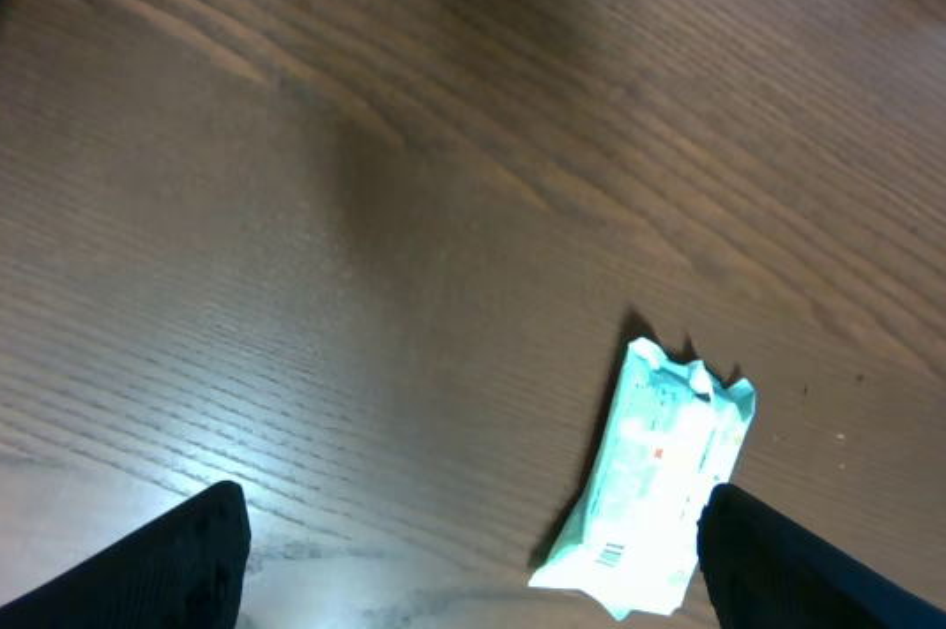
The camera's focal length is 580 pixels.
What lateral and vertical jog brings the TCP onto the line toward the small packet at 625,552 (cm)?
7.5 cm to the right and 15.3 cm down

Where along the depth axis is the small packet at 625,552, counting from the camera (cm)?
~27.5 cm

